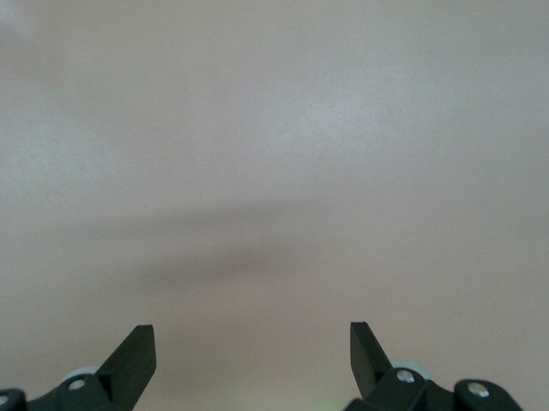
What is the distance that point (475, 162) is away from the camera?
23.75 inches

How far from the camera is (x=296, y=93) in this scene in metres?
0.592

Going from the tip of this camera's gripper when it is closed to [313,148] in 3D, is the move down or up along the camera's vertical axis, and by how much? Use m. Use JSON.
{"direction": "up", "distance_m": 0.166}

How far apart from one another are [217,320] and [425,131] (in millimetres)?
535

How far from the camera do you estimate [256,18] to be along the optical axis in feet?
1.884

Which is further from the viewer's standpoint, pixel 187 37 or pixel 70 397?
pixel 187 37

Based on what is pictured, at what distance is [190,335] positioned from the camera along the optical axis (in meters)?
0.666

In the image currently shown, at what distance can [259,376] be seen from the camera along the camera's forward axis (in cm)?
67.7

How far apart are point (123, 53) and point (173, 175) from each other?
0.233 meters

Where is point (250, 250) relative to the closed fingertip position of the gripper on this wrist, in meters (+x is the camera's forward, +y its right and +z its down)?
(0.472, -0.040, 0.024)

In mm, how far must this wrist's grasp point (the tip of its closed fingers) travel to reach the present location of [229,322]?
531

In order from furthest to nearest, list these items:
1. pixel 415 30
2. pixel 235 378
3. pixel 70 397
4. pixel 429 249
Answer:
pixel 235 378 → pixel 429 249 → pixel 415 30 → pixel 70 397

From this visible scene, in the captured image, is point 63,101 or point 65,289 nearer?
point 63,101

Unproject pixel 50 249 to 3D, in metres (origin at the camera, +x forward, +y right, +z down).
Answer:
(0.643, -0.443, 0.084)

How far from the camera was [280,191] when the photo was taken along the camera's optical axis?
0.617 m

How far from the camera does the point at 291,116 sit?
59.7 cm

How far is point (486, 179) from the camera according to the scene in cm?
60.8

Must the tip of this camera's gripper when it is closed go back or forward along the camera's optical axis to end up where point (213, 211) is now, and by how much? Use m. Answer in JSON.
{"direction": "forward", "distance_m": 0.463}

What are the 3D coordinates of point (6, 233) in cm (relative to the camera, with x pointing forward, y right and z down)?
(63.9, -52.6, 5.2)

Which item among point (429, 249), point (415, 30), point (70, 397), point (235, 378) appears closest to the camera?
point (70, 397)

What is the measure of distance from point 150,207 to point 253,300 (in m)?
0.267

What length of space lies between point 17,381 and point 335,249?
28.01 inches

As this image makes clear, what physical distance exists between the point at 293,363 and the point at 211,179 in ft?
1.328

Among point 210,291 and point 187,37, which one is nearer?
point 187,37

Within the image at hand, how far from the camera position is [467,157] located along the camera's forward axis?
1.977 feet

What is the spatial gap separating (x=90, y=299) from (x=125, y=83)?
425mm

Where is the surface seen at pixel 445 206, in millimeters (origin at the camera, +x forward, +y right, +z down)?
(617, 316, 0)
